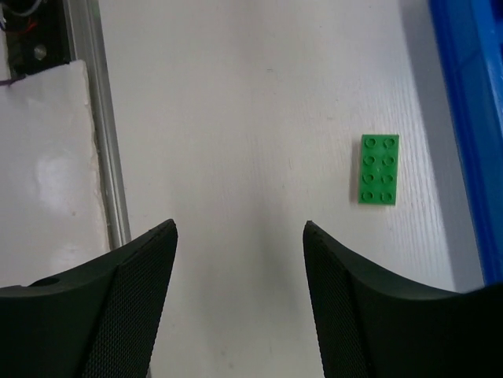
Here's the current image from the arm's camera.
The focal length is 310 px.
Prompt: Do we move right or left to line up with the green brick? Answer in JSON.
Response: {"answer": "right"}

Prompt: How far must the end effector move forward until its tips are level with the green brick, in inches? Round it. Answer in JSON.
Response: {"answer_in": 5}

